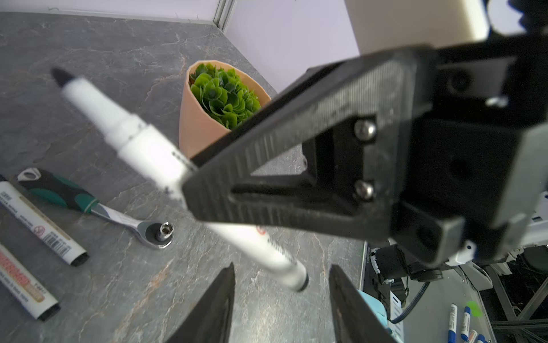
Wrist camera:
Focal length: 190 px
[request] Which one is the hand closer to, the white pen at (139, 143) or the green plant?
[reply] The white pen
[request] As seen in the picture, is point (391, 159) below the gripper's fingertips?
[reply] No
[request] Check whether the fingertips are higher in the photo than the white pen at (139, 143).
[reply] No
